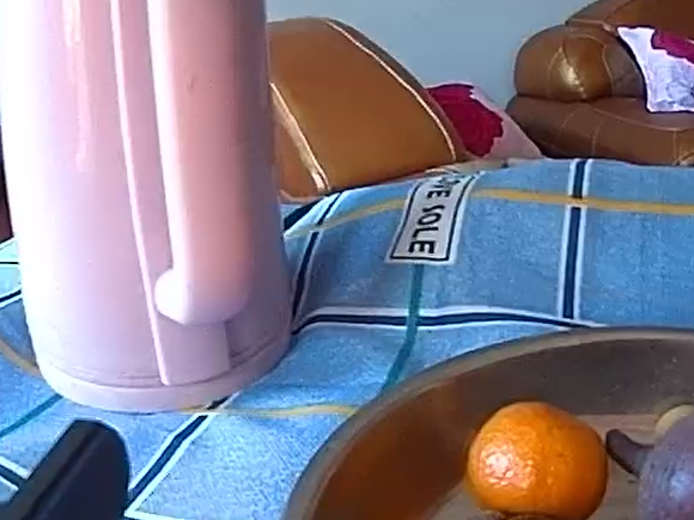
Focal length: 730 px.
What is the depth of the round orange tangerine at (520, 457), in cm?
23.5
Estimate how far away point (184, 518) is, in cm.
23.8
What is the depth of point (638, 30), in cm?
254.4
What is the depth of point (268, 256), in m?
0.344
